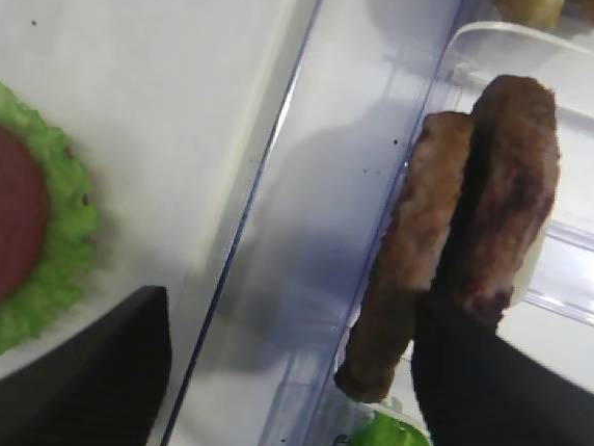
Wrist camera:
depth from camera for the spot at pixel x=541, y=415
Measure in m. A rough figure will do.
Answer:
I'd estimate 0.07 meters.
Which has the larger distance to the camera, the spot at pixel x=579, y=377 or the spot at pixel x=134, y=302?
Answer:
The spot at pixel x=579, y=377 is deeper.
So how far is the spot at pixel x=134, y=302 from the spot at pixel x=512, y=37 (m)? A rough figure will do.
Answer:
Close to 0.18 meters.
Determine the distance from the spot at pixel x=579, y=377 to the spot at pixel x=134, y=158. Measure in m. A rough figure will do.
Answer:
They're about 0.21 meters apart.
